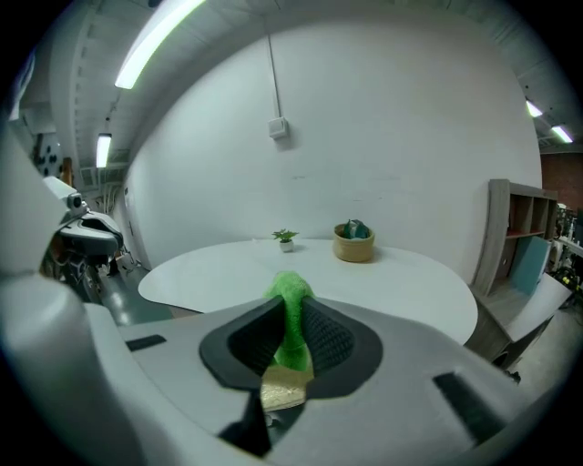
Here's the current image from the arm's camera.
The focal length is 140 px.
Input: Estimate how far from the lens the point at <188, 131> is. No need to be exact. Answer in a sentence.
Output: From the viewpoint of this photo, the point at <188, 131> is 84 centimetres away.
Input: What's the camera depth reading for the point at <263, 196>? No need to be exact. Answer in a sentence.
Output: By my estimate, the point at <263, 196> is 74 centimetres from the camera.
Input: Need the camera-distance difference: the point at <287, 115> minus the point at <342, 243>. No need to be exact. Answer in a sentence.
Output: The difference in camera distance, the point at <287, 115> minus the point at <342, 243>, is 17 centimetres.
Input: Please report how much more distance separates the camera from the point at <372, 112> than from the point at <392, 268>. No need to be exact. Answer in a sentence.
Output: Relative to the point at <392, 268>, the point at <372, 112> is further back by 12 centimetres.
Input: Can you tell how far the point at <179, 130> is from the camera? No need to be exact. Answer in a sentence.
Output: Looking through the camera, the point at <179, 130> is about 87 centimetres away.
